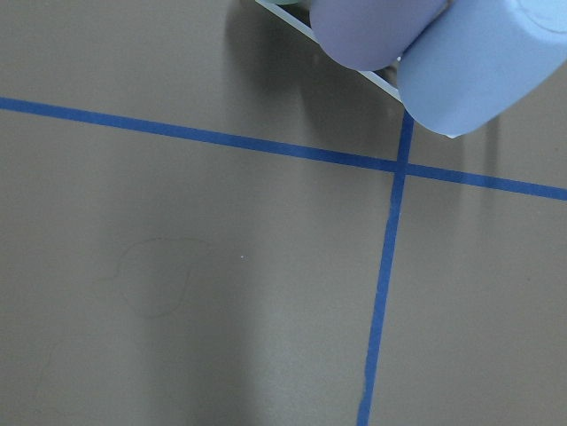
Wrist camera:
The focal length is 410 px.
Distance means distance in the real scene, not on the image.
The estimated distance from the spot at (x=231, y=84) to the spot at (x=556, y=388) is 38.6 cm.
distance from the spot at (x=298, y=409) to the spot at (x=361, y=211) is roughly 17.9 cm
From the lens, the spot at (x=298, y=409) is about 35.1 cm away.
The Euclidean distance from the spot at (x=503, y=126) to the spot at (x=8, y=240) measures 44.0 cm.
